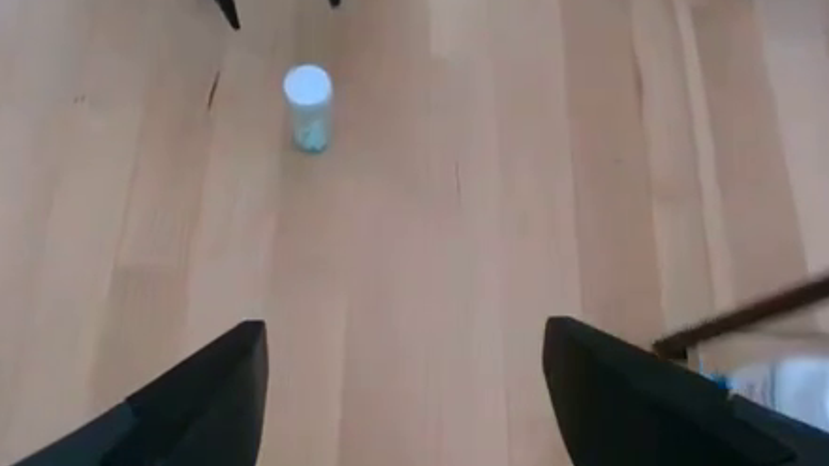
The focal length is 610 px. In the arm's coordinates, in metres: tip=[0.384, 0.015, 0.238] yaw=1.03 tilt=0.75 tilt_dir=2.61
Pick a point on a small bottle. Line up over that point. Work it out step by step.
Small bottle: at (309, 83)
Spot straight below the gripper: (375, 443)
Error right in the image ≈ -0.038 m
Error up in the image ≈ 0.187 m
Image right, in the arm's axes = (cos(yaw), sin(yaw)) = (cos(1.03), sin(1.03)) = (0.515, 0.857)
Image up, in the arm's axes = (-sin(yaw), cos(yaw)) = (-0.857, 0.515)
Move = error right × image right + error up × image up = -0.038 × (0.515, 0.857) + 0.187 × (-0.857, 0.515) = (-0.180, 0.064) m
Target = tip + move = (0.384, 0.015) + (-0.180, 0.064) = (0.204, 0.079) m
Distance to move = √((-0.180)² + 0.064²) = 0.191 m
Lined up before the move (within 0.02 m)? 0.191 ≥ 0.02, so no
